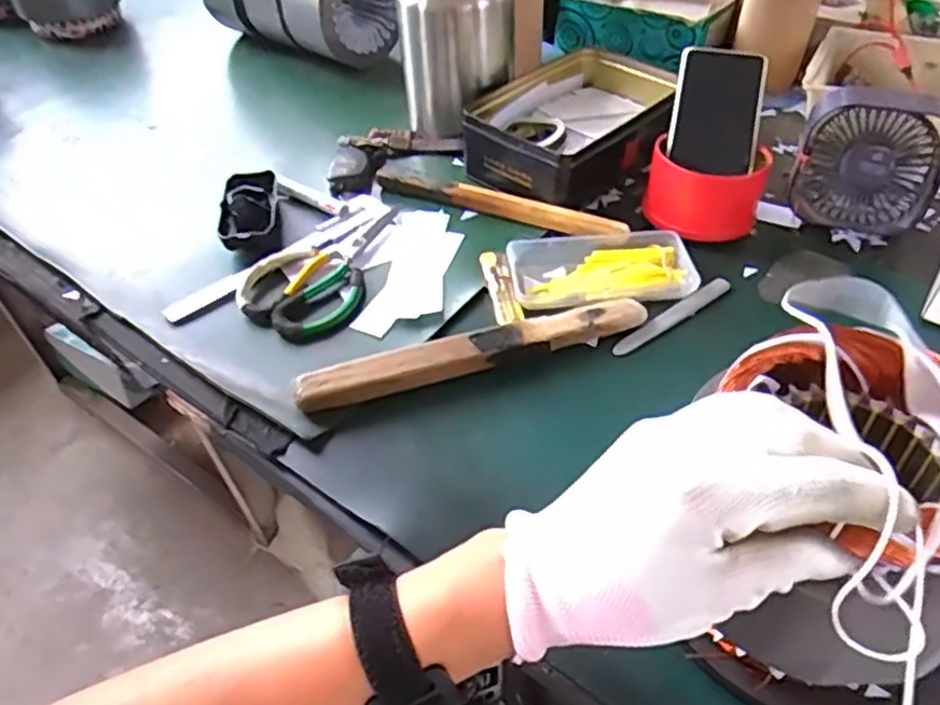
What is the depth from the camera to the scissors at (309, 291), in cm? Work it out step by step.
Edge pixels: (247, 277), (395, 216)
True span across the view ≈ 14.4 cm
Span in pixels = √((395 − 247)² + (277 − 216)²) = 160 px
Focal length ≈ 710 px
Depth = focal length × true span / span in pixels = 710 × 14.4 / 160 = 63.9 cm
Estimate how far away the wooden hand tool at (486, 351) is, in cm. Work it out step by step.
Edge pixels: (294, 396), (646, 309)
True span across the view ≈ 28.1 cm
Span in pixels = √((646 − 294)² + (396 − 309)²) = 363 px
Depth = focal length × true span / span in pixels = 710 × 28.1 / 363 = 55.0 cm
